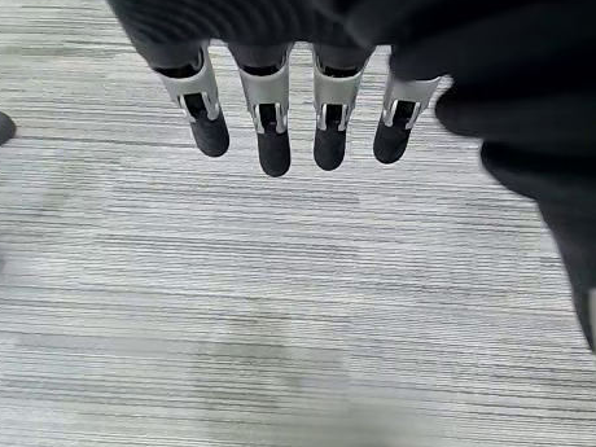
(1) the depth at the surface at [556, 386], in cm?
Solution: Approx. 55.0 cm.
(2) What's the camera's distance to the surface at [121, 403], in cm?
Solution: Approx. 54.7 cm.
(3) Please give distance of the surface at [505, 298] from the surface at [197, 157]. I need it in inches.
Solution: Approx. 21.9 in.
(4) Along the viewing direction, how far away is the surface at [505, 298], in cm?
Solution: Approx. 60.6 cm.
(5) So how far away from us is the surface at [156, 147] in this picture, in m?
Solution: Approx. 0.739 m.
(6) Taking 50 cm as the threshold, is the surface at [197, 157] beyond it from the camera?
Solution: Yes.
